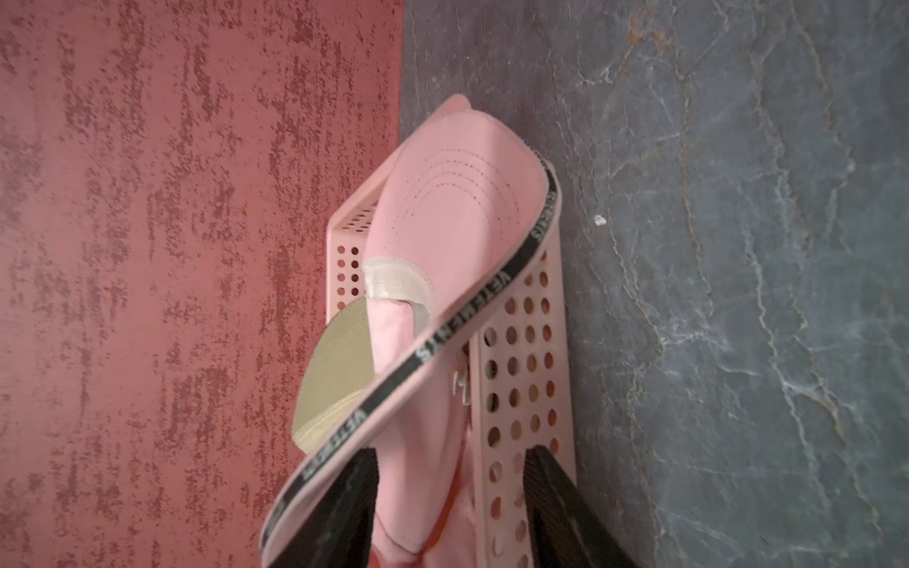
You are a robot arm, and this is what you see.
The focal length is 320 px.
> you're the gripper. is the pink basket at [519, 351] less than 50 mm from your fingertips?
No.
